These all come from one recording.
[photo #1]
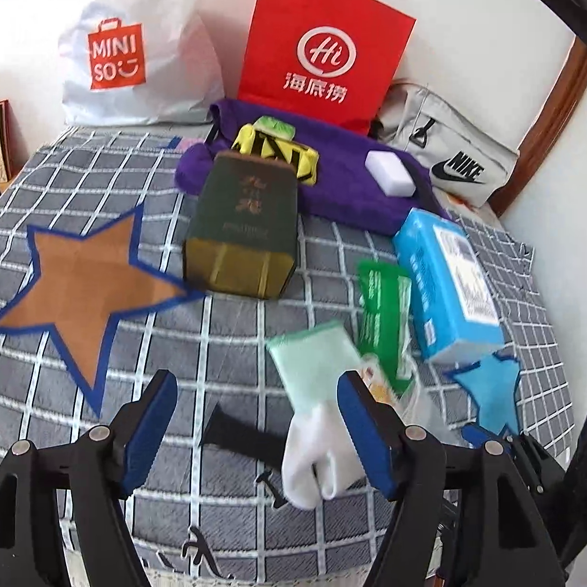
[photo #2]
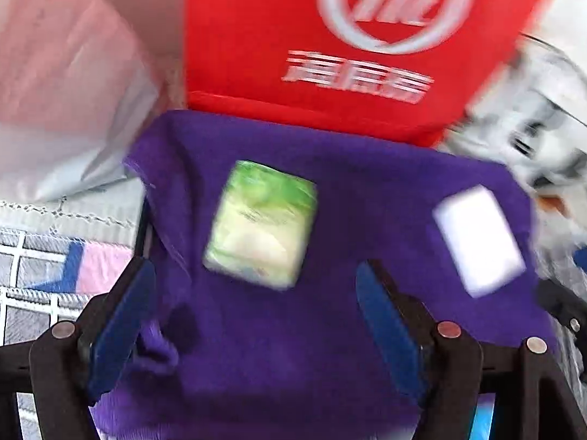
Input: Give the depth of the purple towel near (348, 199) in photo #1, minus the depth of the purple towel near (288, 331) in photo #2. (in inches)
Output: 3.7 in
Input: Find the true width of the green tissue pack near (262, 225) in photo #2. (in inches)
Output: 2.4 in
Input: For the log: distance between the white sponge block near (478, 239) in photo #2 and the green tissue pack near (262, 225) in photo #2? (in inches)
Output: 7.0 in
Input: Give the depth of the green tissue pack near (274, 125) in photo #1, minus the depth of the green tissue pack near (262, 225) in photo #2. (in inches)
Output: 6.2 in
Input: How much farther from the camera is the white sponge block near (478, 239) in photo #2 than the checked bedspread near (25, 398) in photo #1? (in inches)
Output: 2.7 in
